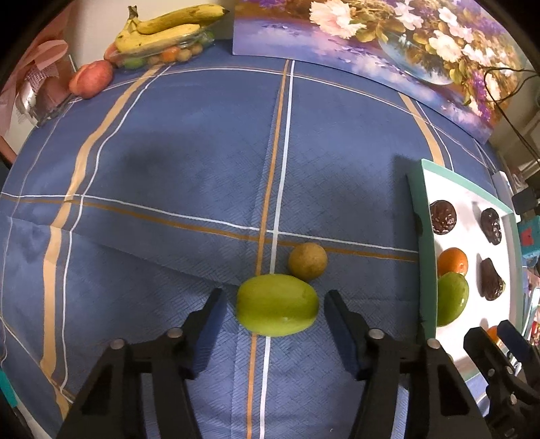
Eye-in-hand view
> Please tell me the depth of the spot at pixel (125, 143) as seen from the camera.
16.3 centimetres.
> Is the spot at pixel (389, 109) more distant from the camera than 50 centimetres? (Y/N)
N.
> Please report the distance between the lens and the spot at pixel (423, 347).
6.0 centimetres.
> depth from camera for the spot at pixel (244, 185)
16.0 centimetres.
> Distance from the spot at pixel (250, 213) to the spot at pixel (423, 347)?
13.8 centimetres.
